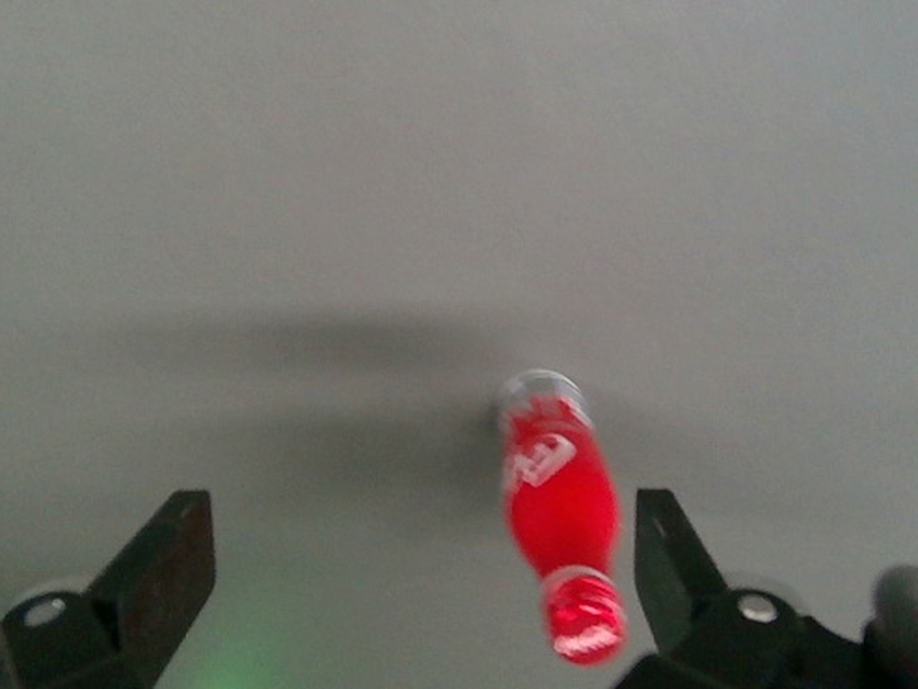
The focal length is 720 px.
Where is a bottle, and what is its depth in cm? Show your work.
Pixel: (557, 488)
Edges: (513, 534), (617, 499)
Apparent span = √((617 - 513)² + (534 - 499)²) = 110 px
Actual span ≈ 4.7 cm
Depth = focal length × actual span / apparent span = 720 × 4.7 / 110 = 30.8 cm
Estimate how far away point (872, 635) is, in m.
0.104
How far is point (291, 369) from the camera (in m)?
0.422
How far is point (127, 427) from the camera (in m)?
0.431
